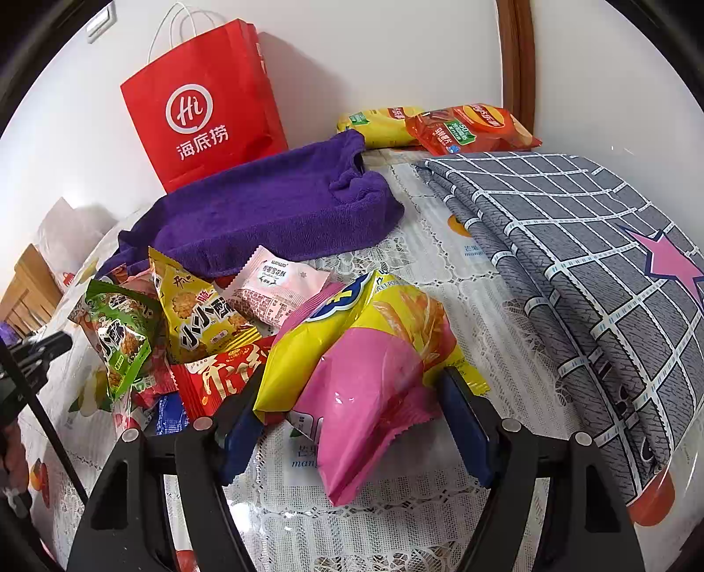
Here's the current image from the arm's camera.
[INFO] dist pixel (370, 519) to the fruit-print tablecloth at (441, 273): 14.9 centimetres
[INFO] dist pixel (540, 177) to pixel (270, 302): 27.7 centimetres
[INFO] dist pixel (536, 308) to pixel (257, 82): 43.1 centimetres
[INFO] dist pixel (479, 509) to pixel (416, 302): 9.3 centimetres
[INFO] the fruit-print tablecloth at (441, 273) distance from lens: 17.4 centimetres
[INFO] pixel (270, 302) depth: 15.8 centimetres
